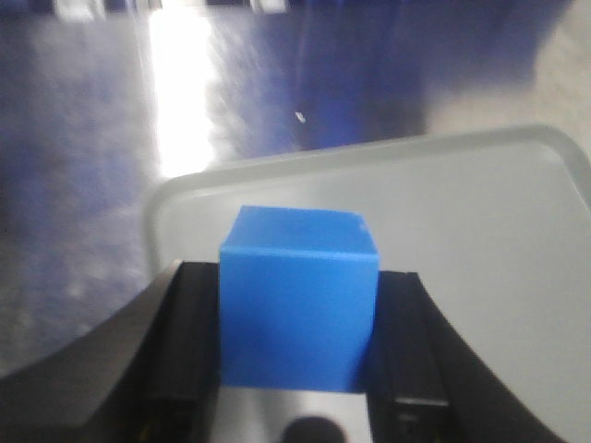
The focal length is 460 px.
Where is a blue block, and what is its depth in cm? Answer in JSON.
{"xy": [300, 268], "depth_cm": 9.2}
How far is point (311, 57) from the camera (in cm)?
36.2
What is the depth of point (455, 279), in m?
0.306
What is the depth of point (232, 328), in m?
0.098
